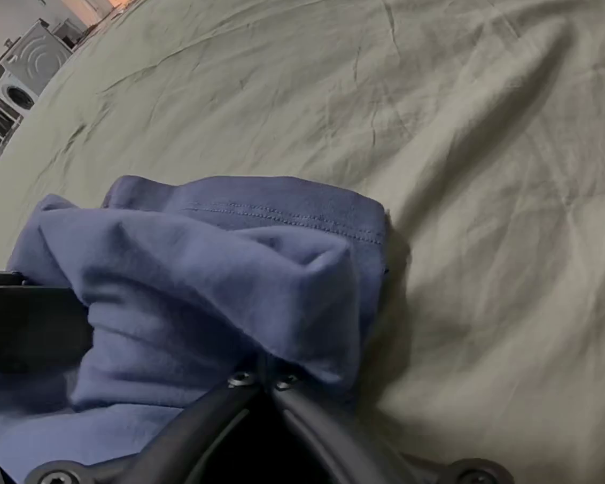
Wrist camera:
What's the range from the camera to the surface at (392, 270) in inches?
4.4 inches
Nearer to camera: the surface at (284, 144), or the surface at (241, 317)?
the surface at (241, 317)
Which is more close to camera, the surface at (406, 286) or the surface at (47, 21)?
the surface at (406, 286)
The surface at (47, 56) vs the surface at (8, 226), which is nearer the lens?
the surface at (8, 226)
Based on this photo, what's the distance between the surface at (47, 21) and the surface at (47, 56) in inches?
219.5 inches
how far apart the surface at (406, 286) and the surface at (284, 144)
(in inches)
3.7 inches
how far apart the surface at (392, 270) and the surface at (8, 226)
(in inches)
20.0 inches
